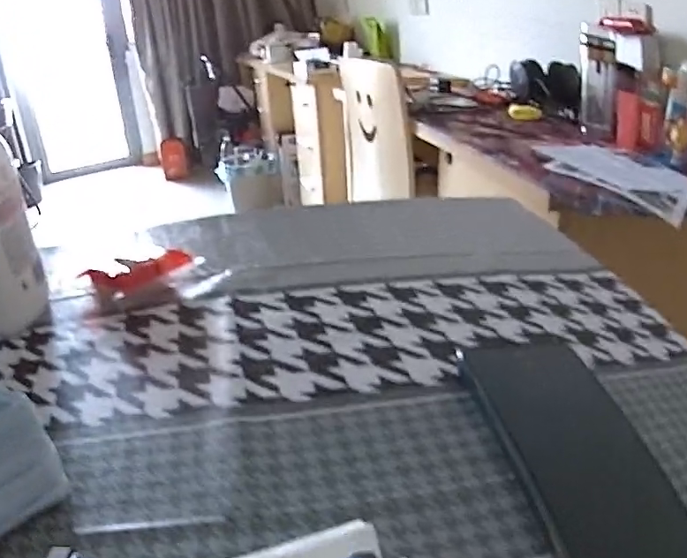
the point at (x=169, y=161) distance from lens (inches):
128
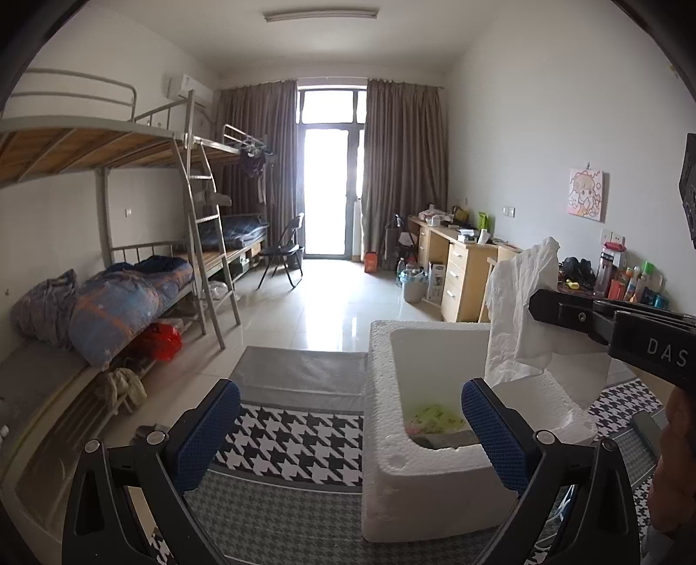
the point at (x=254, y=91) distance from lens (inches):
109
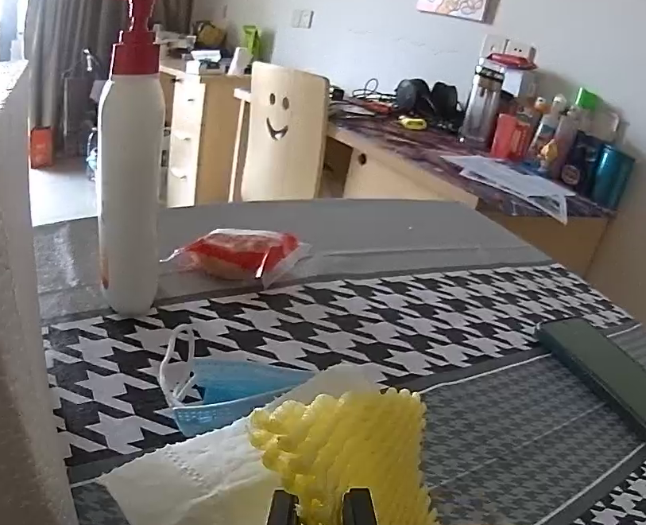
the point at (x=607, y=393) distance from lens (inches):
12
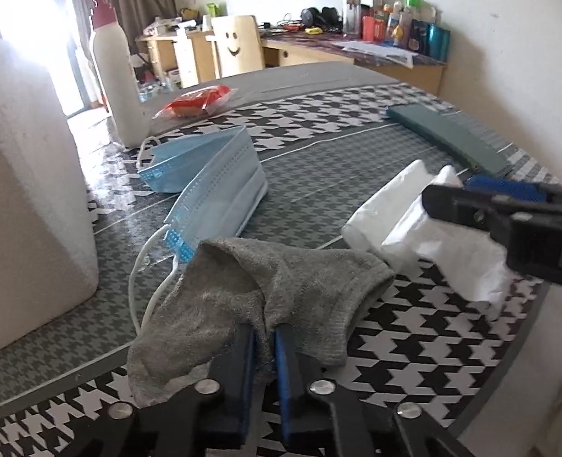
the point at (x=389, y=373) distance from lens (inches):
5
